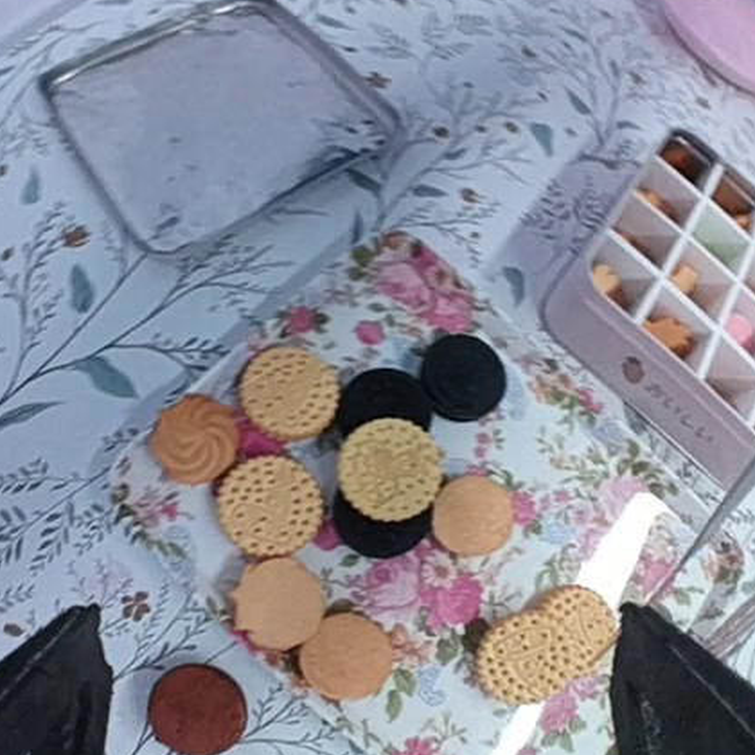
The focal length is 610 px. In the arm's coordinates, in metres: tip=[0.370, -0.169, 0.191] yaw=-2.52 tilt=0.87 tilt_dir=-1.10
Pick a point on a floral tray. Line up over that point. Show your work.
Floral tray: pixel (385, 302)
Spot straight below the gripper: (292, 612)
Gap right in the picture ≈ 0.047 m
Gap up in the picture ≈ 0.160 m
Picture right, in the arm's axes = (cos(yaw), sin(yaw)) = (cos(-2.52), sin(-2.52)) = (-0.813, -0.582)
Picture up, in the arm's axes = (-sin(yaw), cos(yaw)) = (0.582, -0.813)
Move = gap right · picture right + gap up · picture up = 0.047 · (-0.813, -0.582) + 0.160 · (0.582, -0.813) = (0.055, -0.157) m
Target = tip + move = (0.370, -0.169) + (0.055, -0.157) = (0.425, -0.326) m
Distance to move = √(0.055² + (-0.157)²) = 0.166 m
Lined up before moving (within 0.02 m)? 0.166 ≥ 0.02, so no
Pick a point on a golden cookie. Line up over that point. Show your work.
Golden cookie: pixel (389, 459)
Spot straight below the gripper: (292, 612)
Gap right in the picture ≈ 0.042 m
Gap up in the picture ≈ 0.069 m
Picture right, in the arm's axes = (cos(yaw), sin(yaw)) = (cos(-2.52), sin(-2.52)) = (-0.813, -0.582)
Picture up, in the arm's axes = (-sin(yaw), cos(yaw)) = (0.582, -0.813)
Move = gap right · picture right + gap up · picture up = 0.042 · (-0.813, -0.582) + 0.069 · (0.582, -0.813) = (0.006, -0.081) m
Target = tip + move = (0.370, -0.169) + (0.006, -0.081) = (0.376, -0.250) m
Distance to move = √(0.006² + (-0.081)²) = 0.081 m
Lined up before moving (within 0.02 m)? 0.081 ≥ 0.02, so no
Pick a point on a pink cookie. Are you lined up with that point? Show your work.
Pink cookie: pixel (741, 329)
Spot straight below the gripper: (292, 612)
Gap right in the picture ≈ 0.267 m
Gap up in the picture ≈ 0.146 m
Picture right, in the arm's axes = (cos(yaw), sin(yaw)) = (cos(-2.52), sin(-2.52)) = (-0.813, -0.582)
Picture up, in the arm's axes = (-sin(yaw), cos(yaw)) = (0.582, -0.813)
Move = gap right · picture right + gap up · picture up = 0.267 · (-0.813, -0.582) + 0.146 · (0.582, -0.813) = (-0.132, -0.274) m
Target = tip + move = (0.370, -0.169) + (-0.132, -0.274) = (0.238, -0.443) m
Distance to move = √((-0.132)² + (-0.274)²) = 0.304 m
Lined up (within 0.02 m)? 0.304 ≥ 0.02, so no
